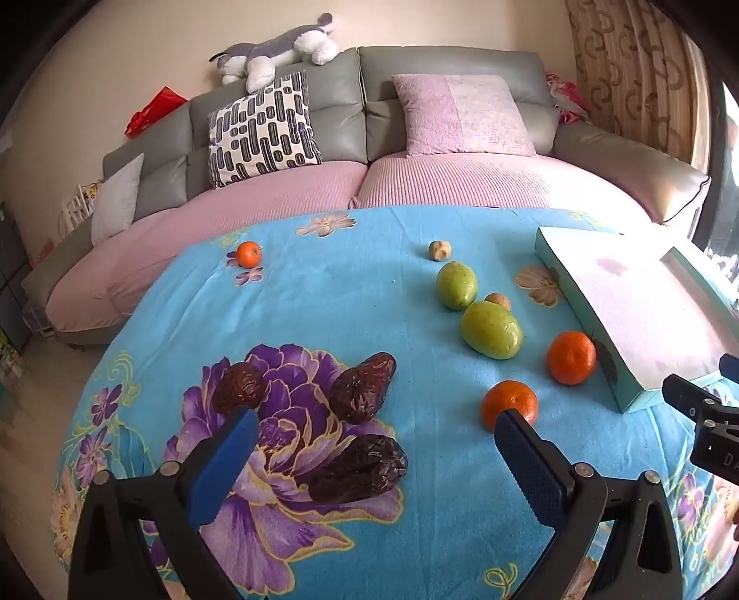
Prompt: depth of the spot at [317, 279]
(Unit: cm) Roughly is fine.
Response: 29 cm.

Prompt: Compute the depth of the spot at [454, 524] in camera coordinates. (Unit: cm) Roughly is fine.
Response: It's about 12 cm away.

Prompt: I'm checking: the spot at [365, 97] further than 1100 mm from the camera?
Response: no

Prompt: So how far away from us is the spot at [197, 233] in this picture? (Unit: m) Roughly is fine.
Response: 0.54 m, roughly.

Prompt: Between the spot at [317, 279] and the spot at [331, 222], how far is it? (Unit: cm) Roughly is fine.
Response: About 12 cm apart.

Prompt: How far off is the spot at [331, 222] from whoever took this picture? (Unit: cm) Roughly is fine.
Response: Around 36 cm.

